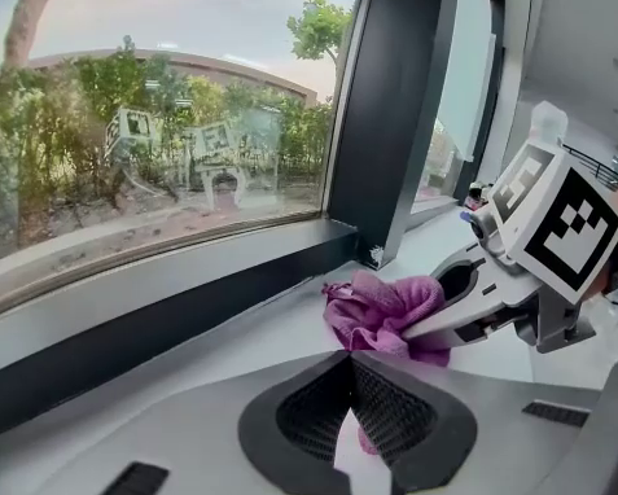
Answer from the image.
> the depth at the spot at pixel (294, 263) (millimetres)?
217 mm from the camera.
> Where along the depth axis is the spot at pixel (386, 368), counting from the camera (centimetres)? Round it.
About 7 cm from the camera.
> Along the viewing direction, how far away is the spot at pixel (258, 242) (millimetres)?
It's 219 mm away.
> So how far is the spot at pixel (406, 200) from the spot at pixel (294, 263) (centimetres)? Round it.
About 18 cm, straight-line.
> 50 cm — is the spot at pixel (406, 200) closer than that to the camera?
yes
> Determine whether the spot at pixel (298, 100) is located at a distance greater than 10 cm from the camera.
yes
